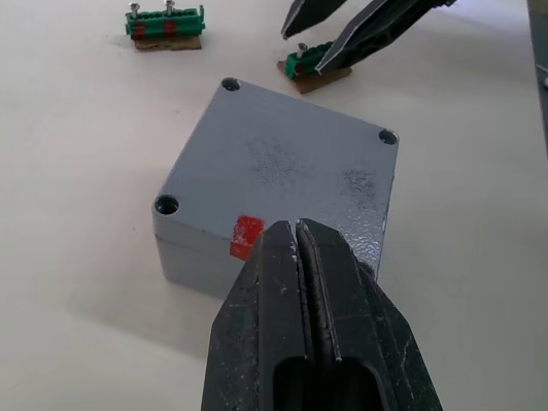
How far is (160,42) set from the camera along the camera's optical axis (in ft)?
0.77

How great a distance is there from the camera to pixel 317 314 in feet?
0.21

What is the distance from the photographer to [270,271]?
7.1 centimetres

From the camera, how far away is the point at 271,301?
6.5cm

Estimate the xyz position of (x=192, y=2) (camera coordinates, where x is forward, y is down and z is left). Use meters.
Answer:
(0.261, -0.134, 0.054)

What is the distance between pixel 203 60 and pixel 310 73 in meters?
0.06

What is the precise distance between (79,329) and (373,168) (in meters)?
0.12

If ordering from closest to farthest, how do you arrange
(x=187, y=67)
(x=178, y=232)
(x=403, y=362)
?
1. (x=403, y=362)
2. (x=178, y=232)
3. (x=187, y=67)

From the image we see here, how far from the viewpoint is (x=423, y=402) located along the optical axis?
57 millimetres

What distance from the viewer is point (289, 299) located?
0.07 meters

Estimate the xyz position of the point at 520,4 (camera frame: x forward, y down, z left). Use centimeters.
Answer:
(32.9, -16.1, -19.8)

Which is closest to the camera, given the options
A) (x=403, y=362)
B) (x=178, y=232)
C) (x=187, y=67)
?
(x=403, y=362)

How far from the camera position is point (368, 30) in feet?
0.70

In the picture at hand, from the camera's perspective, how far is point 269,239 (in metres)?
0.08

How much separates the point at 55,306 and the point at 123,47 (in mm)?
157

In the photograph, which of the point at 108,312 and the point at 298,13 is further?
the point at 298,13

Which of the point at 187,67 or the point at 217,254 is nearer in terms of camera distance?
the point at 217,254

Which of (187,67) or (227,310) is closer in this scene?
(227,310)

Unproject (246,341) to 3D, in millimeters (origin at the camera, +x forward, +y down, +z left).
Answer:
(61, 20, 4)

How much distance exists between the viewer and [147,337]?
0.15 meters

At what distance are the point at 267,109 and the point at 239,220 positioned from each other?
0.166ft

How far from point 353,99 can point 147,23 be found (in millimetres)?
125
